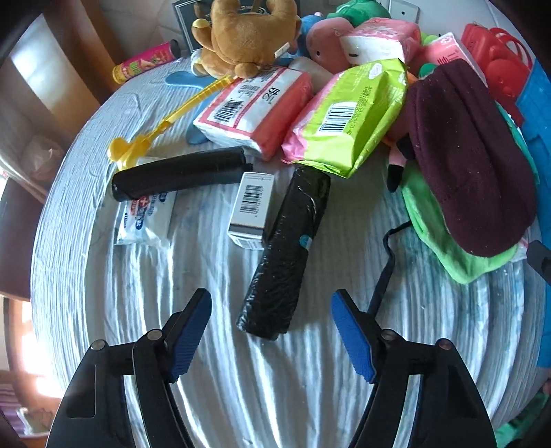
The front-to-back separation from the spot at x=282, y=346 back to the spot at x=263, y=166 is 6.0 centimetres.
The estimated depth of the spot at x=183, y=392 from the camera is 15.2 centimetres.
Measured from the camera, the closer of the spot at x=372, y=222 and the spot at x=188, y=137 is the spot at x=372, y=222.
